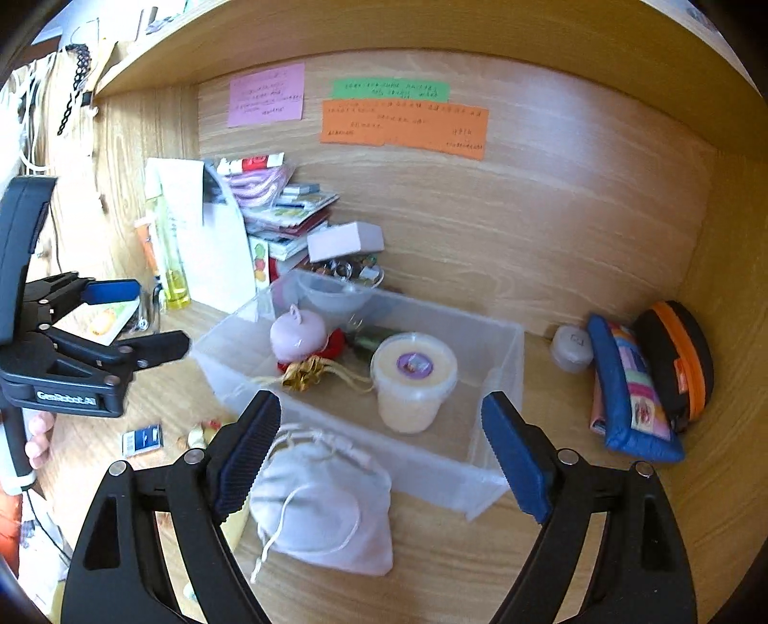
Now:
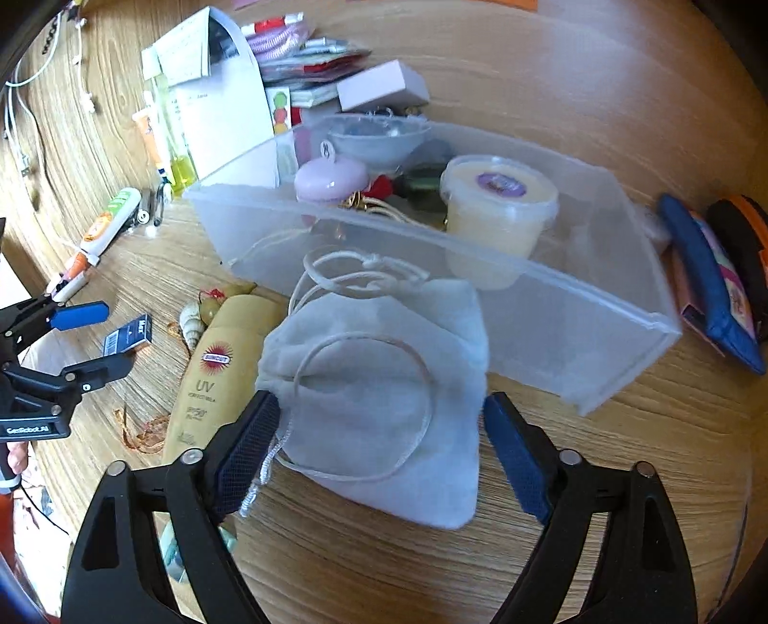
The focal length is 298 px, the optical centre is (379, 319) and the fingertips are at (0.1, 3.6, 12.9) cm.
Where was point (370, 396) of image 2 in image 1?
[322, 511]
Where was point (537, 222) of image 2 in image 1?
[437, 399]
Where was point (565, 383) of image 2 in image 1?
[455, 499]
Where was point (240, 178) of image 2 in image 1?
[226, 319]
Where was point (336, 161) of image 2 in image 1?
[301, 322]
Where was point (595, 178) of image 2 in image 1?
[502, 338]
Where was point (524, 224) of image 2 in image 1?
[424, 402]
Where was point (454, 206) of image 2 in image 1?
[378, 388]
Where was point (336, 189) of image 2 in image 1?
[301, 348]
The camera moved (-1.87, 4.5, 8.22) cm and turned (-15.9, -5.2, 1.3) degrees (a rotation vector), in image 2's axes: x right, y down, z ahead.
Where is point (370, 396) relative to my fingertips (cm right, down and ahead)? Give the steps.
In image 1: (322, 511)
Lens distortion: too large to triangulate
Estimated depth ≈ 10.3 cm
Right of the camera = (x - centre x) · depth / focal length = (370 - 379) · 10.3 / 298 = -0.3 cm
Down from the camera = (y - centre y) · depth / focal length = (396 - 319) · 10.3 / 298 = 2.7 cm
From the fingertips = (right, down, depth) - fingertips = (-0.3, 2.7, 10.3) - (0.1, 3.6, 12.9) = (-0.4, -0.9, -2.6) cm
Between the fingers? maybe
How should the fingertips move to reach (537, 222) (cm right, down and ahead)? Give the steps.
In image 1: (437, 399)
Lens distortion: too large to triangulate
Estimated depth ≈ 12.3 cm
Right of the camera ≈ 7.6 cm
Down from the camera ≈ -4.6 cm
From the fingertips = (right, down, depth) - fingertips = (7.6, -4.6, 12.3) - (0.1, 3.6, 12.9) = (7.5, -8.2, -0.6) cm
Between the fingers? no
